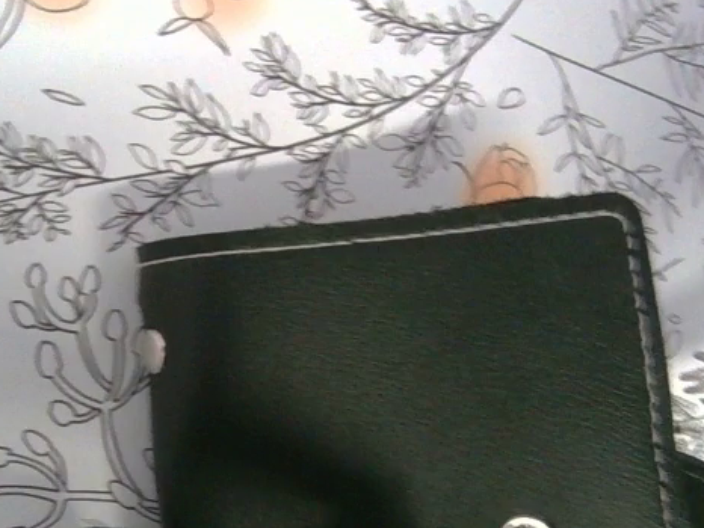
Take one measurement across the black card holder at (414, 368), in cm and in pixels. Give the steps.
Real span ≈ 7.5 cm
Opposite edges: (161, 494), (672, 438)
Apparent span = √((672 − 161)² + (494 − 438)²) = 514 px
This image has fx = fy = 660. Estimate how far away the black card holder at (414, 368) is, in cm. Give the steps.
Distance from the camera = focal length × real span / apparent span = 660 × 7.5 / 514 = 9.6 cm
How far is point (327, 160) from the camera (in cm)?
11.9
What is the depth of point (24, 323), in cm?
9.8
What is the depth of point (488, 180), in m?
0.13
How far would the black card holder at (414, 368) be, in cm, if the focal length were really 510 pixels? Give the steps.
Distance from the camera = focal length × real span / apparent span = 510 × 7.5 / 514 = 7.4 cm
